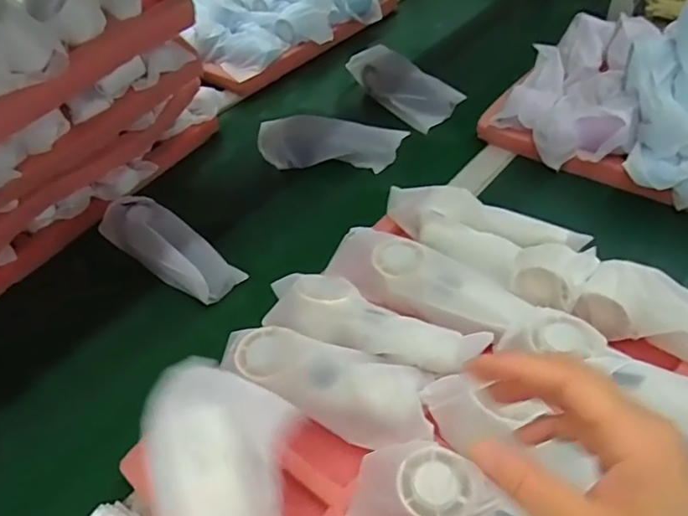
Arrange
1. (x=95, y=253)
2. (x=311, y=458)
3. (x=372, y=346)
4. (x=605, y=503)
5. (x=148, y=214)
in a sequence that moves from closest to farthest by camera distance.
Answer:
(x=605, y=503) → (x=311, y=458) → (x=372, y=346) → (x=148, y=214) → (x=95, y=253)

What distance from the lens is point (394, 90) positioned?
830 mm

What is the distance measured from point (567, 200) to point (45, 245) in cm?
67.9

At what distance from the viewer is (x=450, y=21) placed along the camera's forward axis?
106.5cm

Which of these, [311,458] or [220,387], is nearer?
[220,387]

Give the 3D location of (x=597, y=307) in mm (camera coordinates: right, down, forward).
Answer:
(223, 44, 489)

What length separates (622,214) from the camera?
2.203ft

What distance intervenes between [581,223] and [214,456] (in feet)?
1.89

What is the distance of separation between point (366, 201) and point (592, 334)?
41.0 centimetres

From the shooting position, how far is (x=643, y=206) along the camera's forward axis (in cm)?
66.3

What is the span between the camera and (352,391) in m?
0.43

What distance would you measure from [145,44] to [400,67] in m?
0.39

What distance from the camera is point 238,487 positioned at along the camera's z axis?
287 millimetres

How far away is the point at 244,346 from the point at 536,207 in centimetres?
47.0

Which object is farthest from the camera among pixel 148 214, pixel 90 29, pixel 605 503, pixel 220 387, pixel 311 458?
pixel 148 214

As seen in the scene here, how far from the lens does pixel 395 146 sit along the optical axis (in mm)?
736

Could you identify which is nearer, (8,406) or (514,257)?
(514,257)

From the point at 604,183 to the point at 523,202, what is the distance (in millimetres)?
104

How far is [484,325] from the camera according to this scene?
1.550 feet

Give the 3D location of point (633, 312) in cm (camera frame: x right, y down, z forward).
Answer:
(24.5, 4.7, 47.0)

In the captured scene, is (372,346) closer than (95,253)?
Yes

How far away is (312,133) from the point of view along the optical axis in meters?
0.74

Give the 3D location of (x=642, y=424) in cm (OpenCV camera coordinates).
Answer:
(12.2, 6.8, 22.8)
